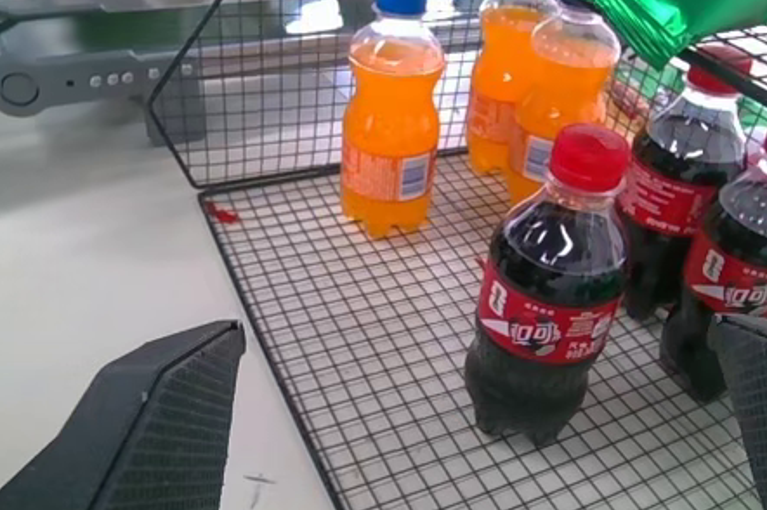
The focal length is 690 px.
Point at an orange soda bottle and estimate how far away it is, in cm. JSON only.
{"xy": [391, 120], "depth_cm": 40.7}
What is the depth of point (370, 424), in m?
0.345
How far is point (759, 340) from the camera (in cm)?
8.9
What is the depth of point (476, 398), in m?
0.335
